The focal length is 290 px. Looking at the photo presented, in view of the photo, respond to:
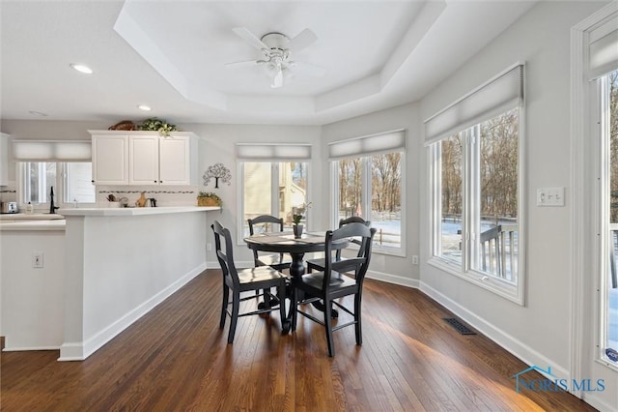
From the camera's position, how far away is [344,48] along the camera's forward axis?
2.92m

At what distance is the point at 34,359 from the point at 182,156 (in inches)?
122

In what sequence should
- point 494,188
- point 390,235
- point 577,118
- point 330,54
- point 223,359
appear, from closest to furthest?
point 577,118
point 223,359
point 494,188
point 330,54
point 390,235

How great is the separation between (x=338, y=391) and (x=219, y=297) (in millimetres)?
2066

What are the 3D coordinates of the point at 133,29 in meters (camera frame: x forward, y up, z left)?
(2.43, 1.50, 1.49)

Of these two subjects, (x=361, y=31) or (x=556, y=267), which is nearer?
(x=556, y=267)

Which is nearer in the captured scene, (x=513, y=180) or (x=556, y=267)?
(x=556, y=267)

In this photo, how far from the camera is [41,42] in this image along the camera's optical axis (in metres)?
2.34

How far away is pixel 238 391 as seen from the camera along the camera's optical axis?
1.69 metres

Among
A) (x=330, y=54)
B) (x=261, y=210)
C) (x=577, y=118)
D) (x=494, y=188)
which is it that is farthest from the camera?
(x=261, y=210)

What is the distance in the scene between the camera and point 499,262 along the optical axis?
2.45 m

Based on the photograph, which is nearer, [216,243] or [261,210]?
[216,243]

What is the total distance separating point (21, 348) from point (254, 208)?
322 cm

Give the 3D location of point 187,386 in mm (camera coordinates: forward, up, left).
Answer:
(1743, -1099, 739)

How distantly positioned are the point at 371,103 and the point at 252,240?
97.8 inches

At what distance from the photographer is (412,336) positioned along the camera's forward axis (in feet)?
7.91

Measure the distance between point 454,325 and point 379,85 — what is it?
271cm

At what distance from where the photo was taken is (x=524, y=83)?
2.05 m

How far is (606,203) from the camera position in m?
1.58

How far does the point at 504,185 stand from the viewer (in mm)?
2383

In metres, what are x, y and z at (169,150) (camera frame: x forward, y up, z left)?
(4.48, 0.87, 2.19)

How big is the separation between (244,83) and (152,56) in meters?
1.24

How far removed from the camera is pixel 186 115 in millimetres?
4441
